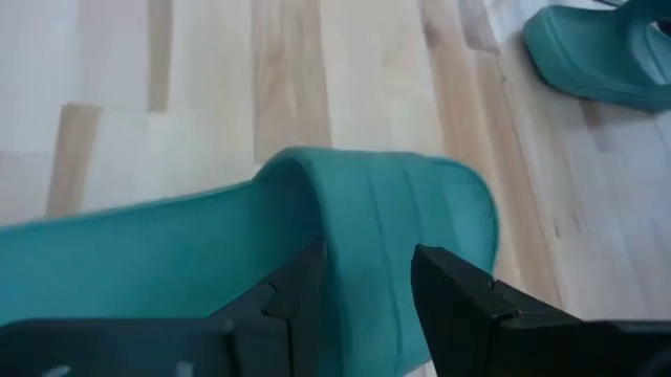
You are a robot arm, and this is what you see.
What distance lies between the wide strap at pixel (383, 211) and the tips of the gripper, in millimetres? Digits only.
Answer:
27
